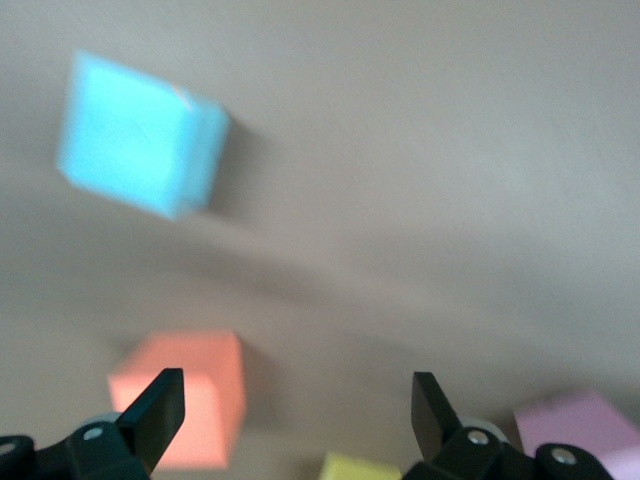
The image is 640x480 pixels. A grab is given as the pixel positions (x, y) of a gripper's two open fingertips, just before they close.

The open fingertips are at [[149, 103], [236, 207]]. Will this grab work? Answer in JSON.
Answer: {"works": false, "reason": "finger_hits_object"}

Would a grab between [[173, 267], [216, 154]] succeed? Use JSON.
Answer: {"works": false, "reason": "slips"}

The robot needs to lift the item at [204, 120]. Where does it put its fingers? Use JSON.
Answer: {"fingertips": [[150, 66], [168, 218]]}

